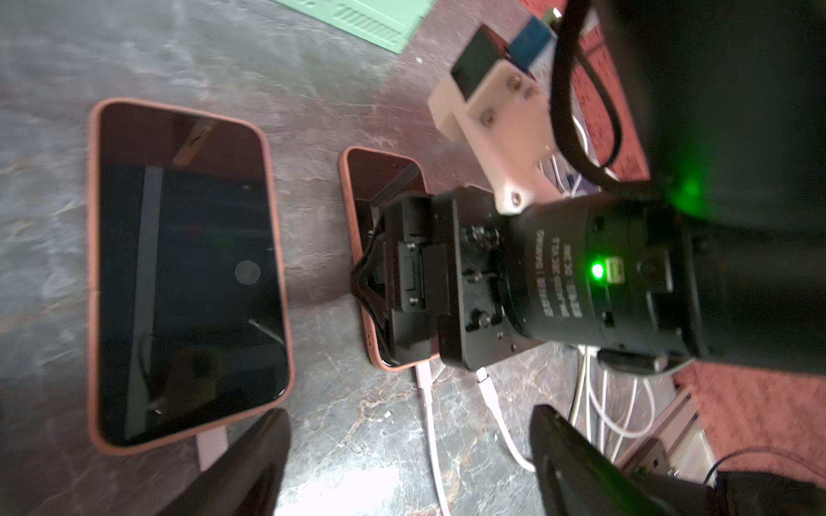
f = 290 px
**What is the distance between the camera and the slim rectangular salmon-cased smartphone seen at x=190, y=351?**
~5.1 inches

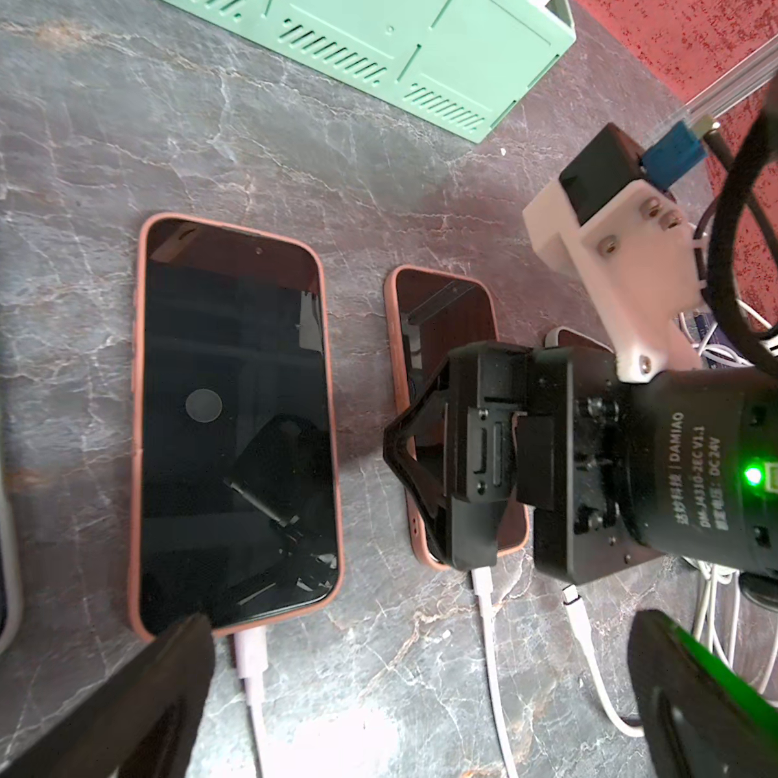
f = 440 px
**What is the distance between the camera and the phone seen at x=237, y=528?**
~6.4 inches

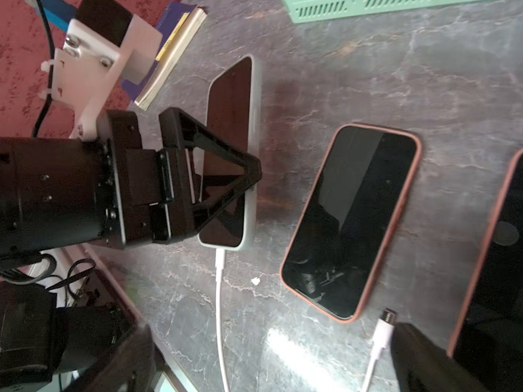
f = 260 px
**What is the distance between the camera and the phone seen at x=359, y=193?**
~8.8 inches

